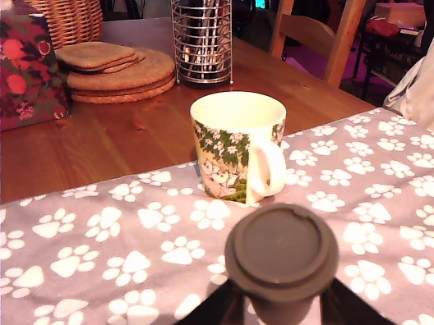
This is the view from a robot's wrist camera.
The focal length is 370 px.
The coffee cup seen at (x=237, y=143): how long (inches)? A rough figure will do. close to 4 in
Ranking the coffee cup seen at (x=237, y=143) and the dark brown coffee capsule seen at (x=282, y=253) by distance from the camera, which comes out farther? I think the coffee cup.
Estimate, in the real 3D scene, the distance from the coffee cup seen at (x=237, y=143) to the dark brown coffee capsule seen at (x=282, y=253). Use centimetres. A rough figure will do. It comes to 20 cm.
